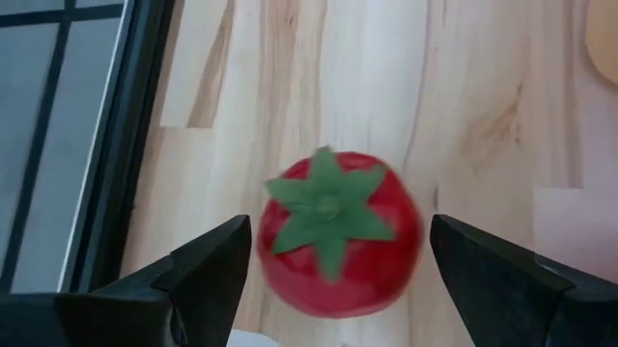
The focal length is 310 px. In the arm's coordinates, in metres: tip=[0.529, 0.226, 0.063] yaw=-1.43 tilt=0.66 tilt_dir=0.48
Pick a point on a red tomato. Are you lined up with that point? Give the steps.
Red tomato: pixel (338, 231)
Spot straight below the gripper: (341, 231)
Error right in the picture ~ 0.000 m
Error up in the picture ~ -0.001 m
Picture right, in the arm's axes = (cos(yaw), sin(yaw)) = (cos(-1.43), sin(-1.43)) = (0.140, -0.990)
Picture up, in the arm's axes = (-sin(yaw), cos(yaw)) = (0.990, 0.140)
Move = error right * picture right + error up * picture up = 0.000 * (0.140, -0.990) + (-0.001) * (0.990, 0.140) = (-0.001, 0.000) m
New position = tip + move = (0.529, 0.226) + (-0.001, 0.000) = (0.528, 0.226) m
Length of the move = sqrt((-0.001)**2 + 0.000**2) = 0.001 m
Lined up (within 0.02 m)? 0.001 < 0.02, so yes
